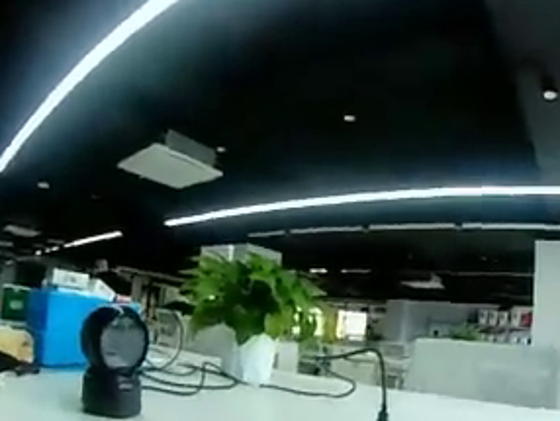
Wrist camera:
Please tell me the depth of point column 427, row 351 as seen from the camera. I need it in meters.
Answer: It's about 1.071 meters away.
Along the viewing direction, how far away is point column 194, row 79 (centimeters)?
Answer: 328.4 centimeters.
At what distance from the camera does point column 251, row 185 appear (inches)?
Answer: The depth is 195.2 inches.
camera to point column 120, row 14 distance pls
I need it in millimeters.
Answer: Close to 2574 millimeters.
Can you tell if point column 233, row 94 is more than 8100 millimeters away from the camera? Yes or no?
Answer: No
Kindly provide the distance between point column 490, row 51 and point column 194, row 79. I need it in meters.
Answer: Estimated: 2.211 meters.
